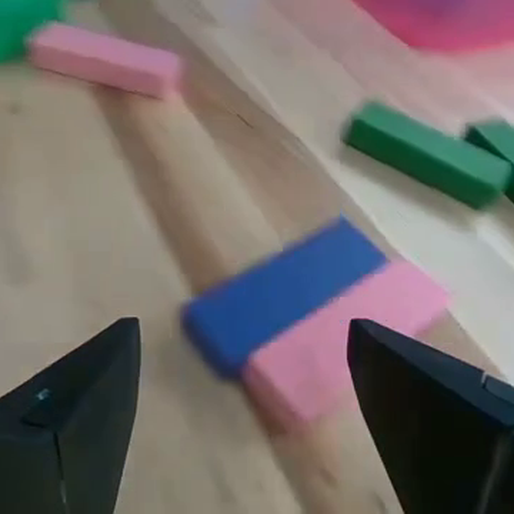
Tell me whether the pink block located at (x=96, y=57) is above or below the gripper axis in the wrist view, and how far. (Unit: millimetres) Answer in a sentence.
Offset is 68 mm up.
Could you work out the full three-part move from my fingertips to the green block located at (x=446, y=163), in millimetres? Reply in plain English.
93 mm to the right, 22 mm up and 114 mm forward in the gripper frame.
By how much, and which way, is the pink block located at (x=96, y=57) off to the side of the gripper, in millimetres? Tell me briefly.
Around 70 mm to the left.
